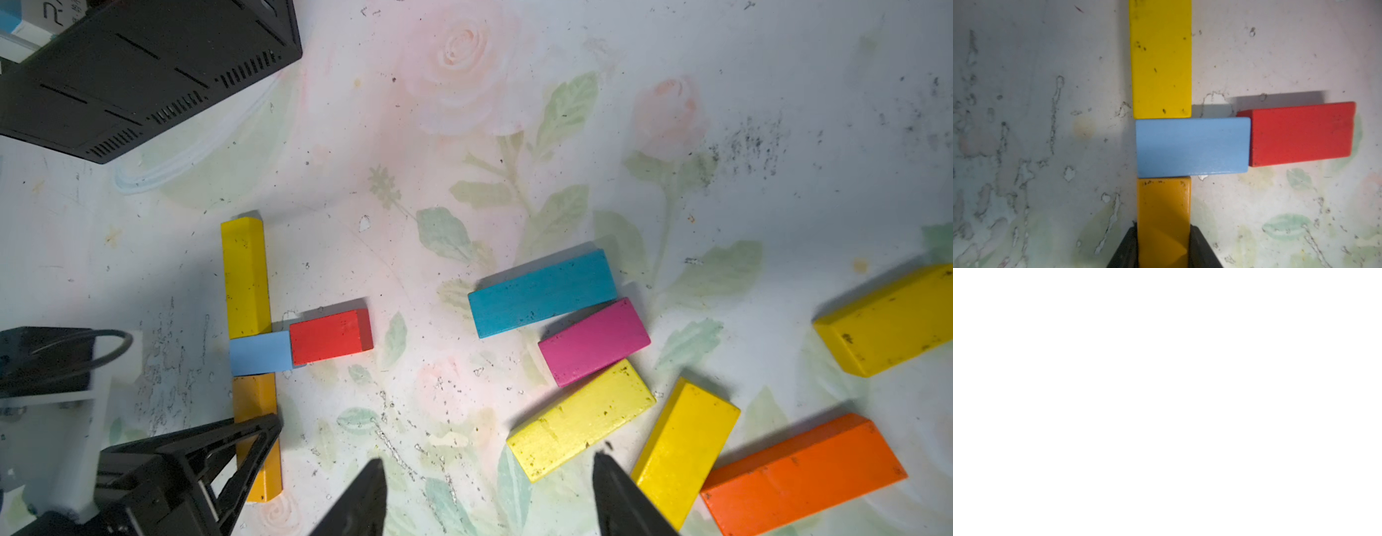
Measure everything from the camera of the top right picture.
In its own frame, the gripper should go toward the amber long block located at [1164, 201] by 0.0in to the left and 1.1in up.
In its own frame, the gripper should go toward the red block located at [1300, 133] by 2.9in to the right and 2.1in up.
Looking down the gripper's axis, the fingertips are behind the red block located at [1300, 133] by 0.4in.
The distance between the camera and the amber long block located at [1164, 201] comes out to 3.0in.
